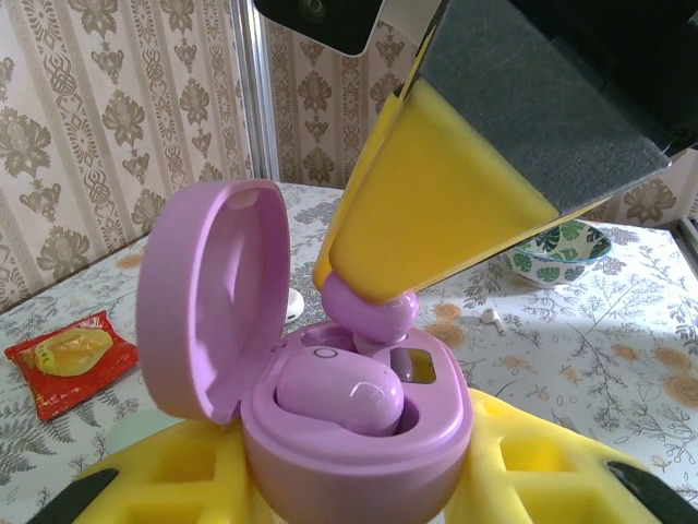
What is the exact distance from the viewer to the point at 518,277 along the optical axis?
0.50m

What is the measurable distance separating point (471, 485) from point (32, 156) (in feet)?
1.90

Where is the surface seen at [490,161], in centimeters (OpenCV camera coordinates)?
(2.4, -1.7, 7.3)

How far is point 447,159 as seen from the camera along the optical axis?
7.4 centimetres

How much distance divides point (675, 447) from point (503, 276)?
0.781 feet

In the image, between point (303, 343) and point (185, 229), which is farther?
point (303, 343)

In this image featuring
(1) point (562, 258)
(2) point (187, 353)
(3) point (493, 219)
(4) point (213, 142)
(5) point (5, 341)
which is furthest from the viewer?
(4) point (213, 142)

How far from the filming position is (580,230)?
1.635 feet

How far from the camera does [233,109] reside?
0.78 meters

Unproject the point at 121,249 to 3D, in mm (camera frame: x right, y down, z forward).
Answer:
(-329, -19, 602)

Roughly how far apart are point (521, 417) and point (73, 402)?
372 mm

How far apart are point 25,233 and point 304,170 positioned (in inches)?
19.30

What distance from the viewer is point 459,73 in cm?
7.5

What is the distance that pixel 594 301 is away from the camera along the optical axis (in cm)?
45.4

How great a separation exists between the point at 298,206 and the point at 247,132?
0.759ft

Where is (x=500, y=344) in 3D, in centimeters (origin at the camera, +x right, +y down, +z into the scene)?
(13.8, 7.6, 39.7)

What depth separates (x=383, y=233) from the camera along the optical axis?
0.08 m

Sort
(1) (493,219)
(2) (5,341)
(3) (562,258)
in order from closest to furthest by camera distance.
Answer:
(1) (493,219) → (2) (5,341) → (3) (562,258)

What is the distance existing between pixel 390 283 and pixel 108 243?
23.78 inches

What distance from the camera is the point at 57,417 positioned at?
33.0cm

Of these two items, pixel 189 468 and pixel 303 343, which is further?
pixel 303 343

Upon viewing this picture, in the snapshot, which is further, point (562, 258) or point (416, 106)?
point (562, 258)

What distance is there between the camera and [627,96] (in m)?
0.09
